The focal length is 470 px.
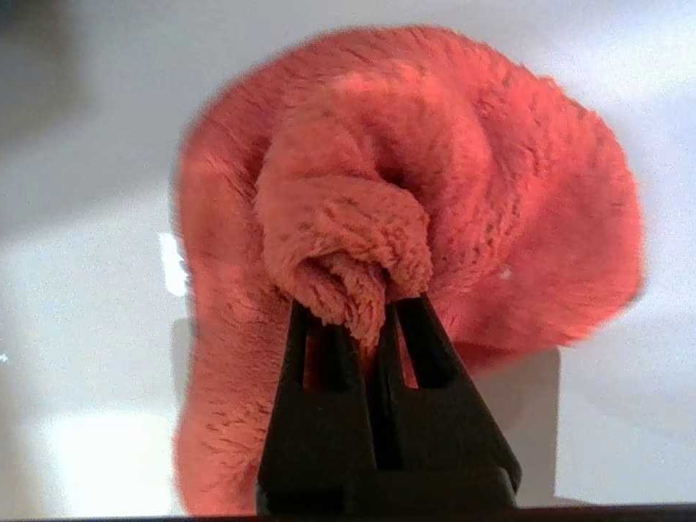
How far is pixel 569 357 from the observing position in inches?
5.04

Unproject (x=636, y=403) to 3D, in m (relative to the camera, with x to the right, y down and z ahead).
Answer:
(0.074, 0.037, 0.124)

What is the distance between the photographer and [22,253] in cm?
18.3

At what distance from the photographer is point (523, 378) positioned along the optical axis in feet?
0.427

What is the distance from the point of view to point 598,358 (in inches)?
4.93

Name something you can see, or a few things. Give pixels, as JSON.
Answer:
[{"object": "towel", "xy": [404, 189]}]

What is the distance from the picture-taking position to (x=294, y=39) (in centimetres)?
13.5

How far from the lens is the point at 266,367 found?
0.371 ft

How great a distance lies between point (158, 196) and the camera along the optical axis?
156 mm

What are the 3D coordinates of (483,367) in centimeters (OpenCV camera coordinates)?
(3.7, 2.9, 13.0)

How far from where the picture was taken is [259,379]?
0.114 meters
